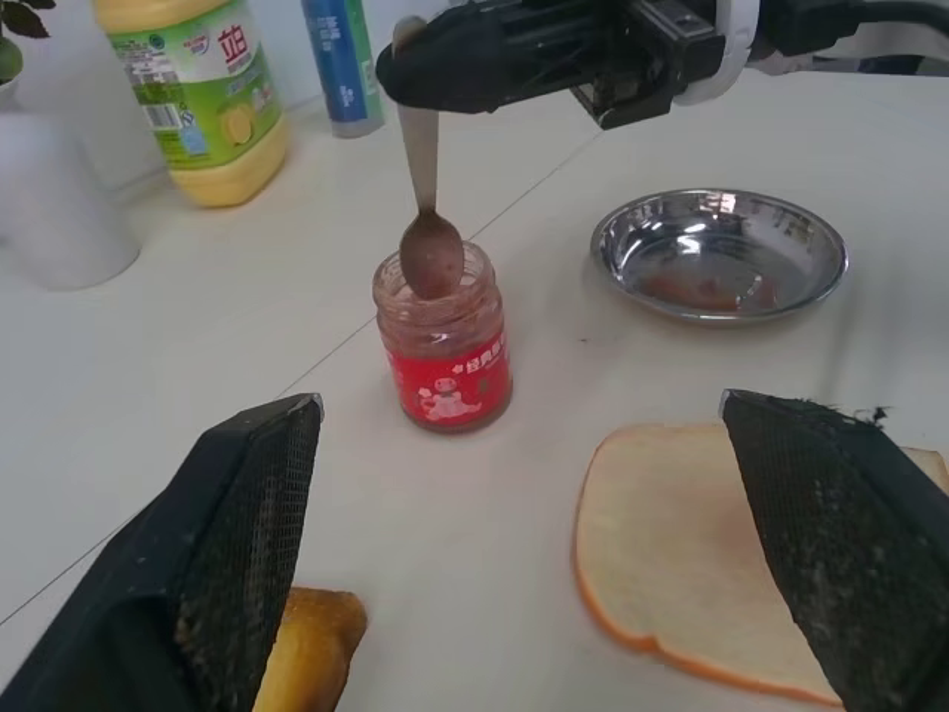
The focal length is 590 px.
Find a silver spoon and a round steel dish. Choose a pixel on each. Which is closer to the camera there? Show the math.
Silver spoon: pixel (426, 208), depth: about 23.7 cm
Round steel dish: pixel (623, 236), depth: about 36.7 cm
Depths: 23.7 < 36.7
Answer: silver spoon
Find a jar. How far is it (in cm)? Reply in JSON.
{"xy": [442, 344], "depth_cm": 24.5}
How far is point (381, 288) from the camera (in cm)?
24.8
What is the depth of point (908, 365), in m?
0.28
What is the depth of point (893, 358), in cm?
28.4
